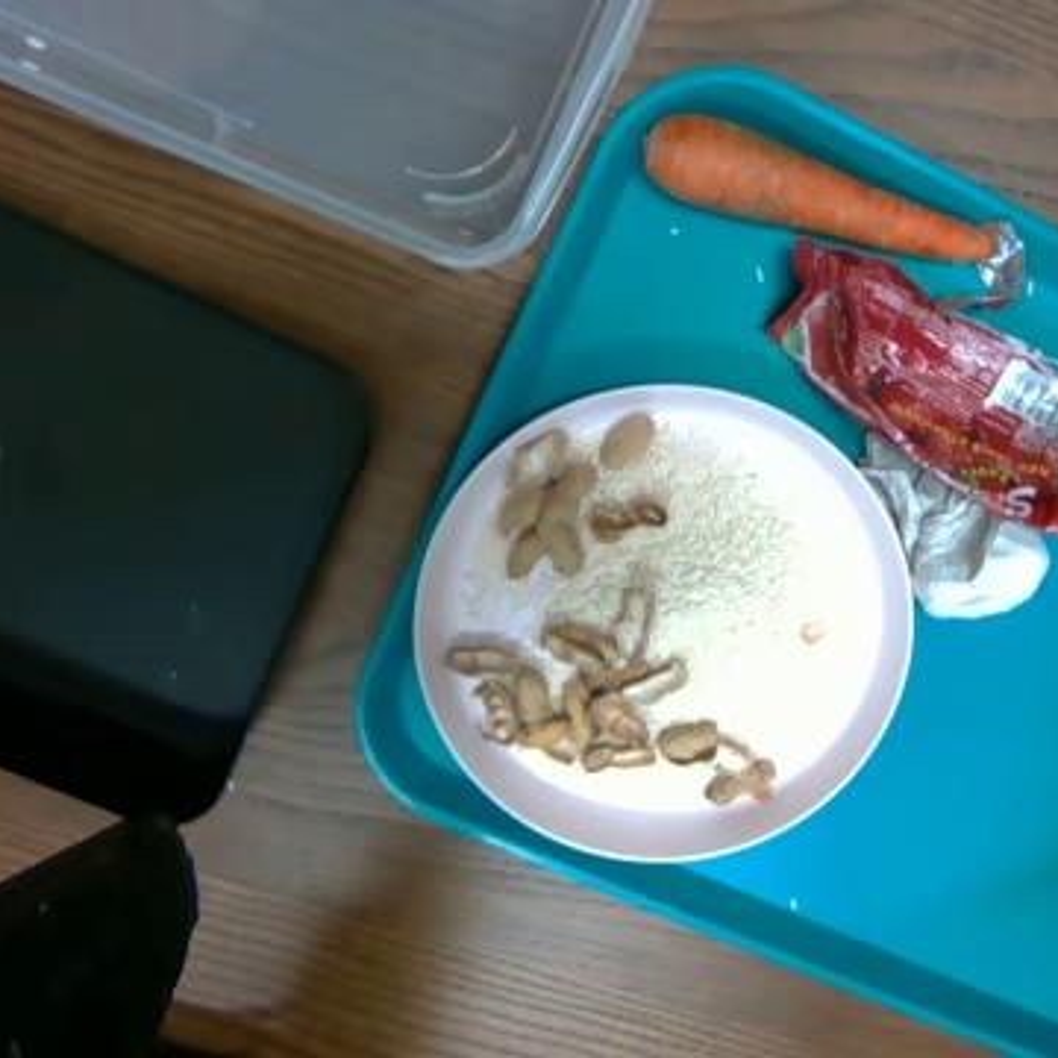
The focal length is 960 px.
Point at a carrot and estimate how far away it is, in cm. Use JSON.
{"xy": [721, 166], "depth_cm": 31.8}
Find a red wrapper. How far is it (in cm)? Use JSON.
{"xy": [988, 409], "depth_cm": 34.9}
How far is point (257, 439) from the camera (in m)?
0.35
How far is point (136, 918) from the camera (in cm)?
8.6
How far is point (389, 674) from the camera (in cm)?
36.9
